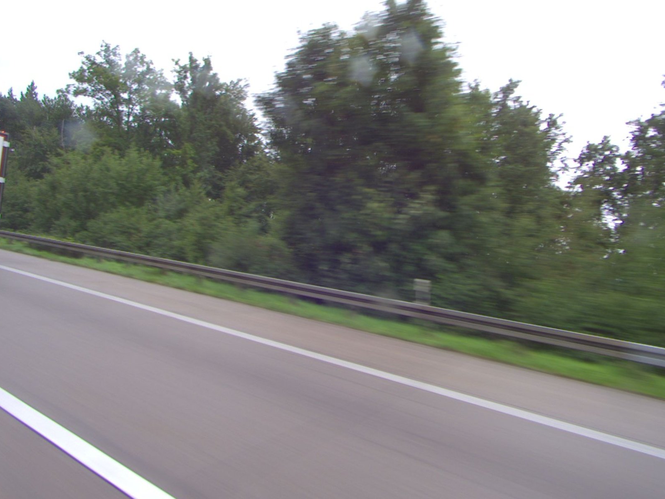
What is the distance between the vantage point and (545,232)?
1476 centimetres

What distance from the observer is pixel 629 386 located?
6.92 metres

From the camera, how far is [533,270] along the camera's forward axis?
13157 millimetres

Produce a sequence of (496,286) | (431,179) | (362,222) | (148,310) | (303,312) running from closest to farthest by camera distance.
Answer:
(148,310), (303,312), (496,286), (362,222), (431,179)

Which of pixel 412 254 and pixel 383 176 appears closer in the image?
pixel 412 254

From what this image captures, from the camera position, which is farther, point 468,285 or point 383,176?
point 383,176

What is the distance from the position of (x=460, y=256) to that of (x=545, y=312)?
3298 mm

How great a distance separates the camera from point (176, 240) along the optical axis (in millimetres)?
20218

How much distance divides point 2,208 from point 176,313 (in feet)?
25.9

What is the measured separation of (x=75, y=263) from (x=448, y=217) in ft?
46.4

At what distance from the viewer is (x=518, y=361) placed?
7739 millimetres

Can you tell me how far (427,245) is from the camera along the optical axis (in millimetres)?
13256

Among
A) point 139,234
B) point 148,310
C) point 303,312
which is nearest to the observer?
point 148,310

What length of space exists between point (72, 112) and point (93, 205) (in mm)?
23299

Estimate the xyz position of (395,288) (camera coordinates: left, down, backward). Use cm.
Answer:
(-200, 120, -1297)

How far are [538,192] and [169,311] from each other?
2818 centimetres

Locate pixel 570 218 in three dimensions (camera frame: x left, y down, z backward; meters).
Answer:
(-7.88, -0.97, -13.57)

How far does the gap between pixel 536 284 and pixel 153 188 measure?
24.3 meters

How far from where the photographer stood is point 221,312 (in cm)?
936

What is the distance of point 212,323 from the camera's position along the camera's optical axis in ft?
26.0

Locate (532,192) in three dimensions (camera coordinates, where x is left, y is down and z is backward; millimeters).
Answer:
(-15161, -4167, -31092)

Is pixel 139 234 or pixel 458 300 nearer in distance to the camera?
pixel 458 300

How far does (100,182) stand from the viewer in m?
27.9
